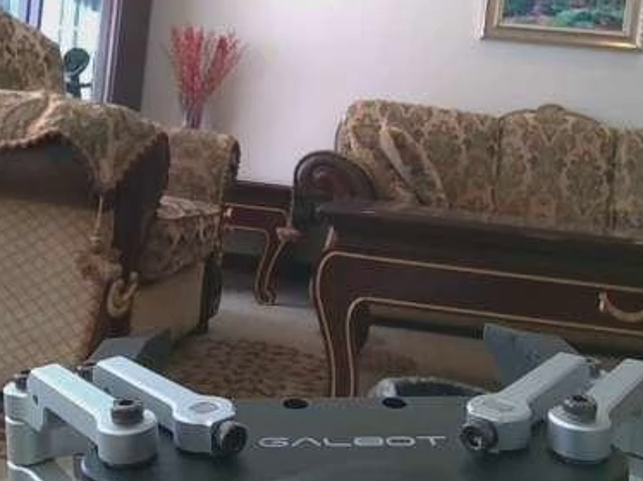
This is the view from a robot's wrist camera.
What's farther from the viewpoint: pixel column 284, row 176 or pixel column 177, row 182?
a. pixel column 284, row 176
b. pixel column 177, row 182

a.

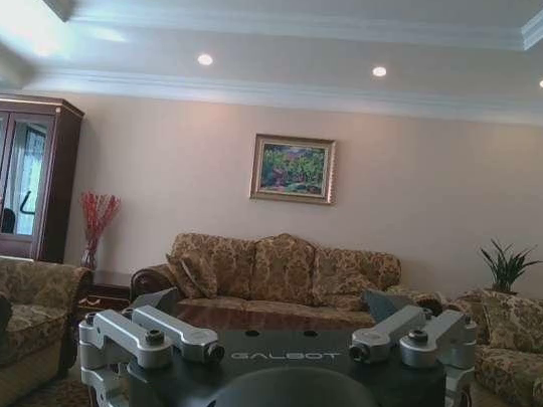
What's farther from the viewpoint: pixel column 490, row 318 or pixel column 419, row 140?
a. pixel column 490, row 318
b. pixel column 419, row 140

b.

